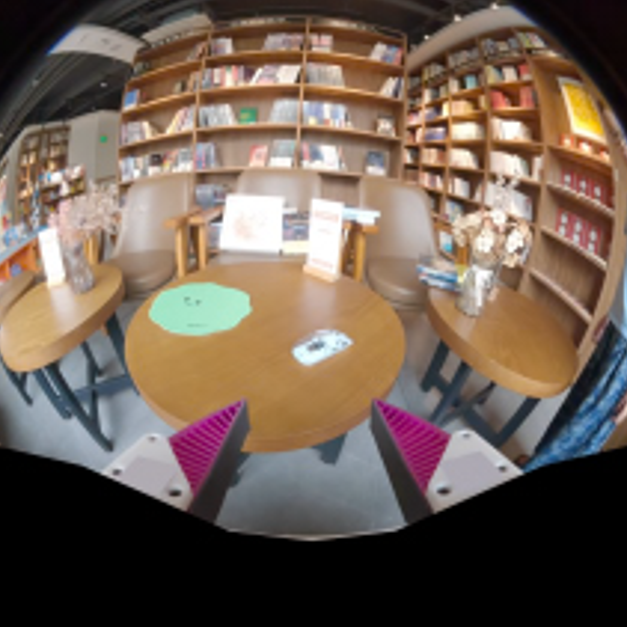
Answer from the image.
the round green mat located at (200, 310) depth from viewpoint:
21.3 in.
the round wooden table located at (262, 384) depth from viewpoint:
15.1 in.
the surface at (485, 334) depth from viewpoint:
21.5 in.
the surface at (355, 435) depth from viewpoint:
33.2 in.
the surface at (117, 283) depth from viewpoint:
24.0 in.
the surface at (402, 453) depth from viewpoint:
3.7 in.
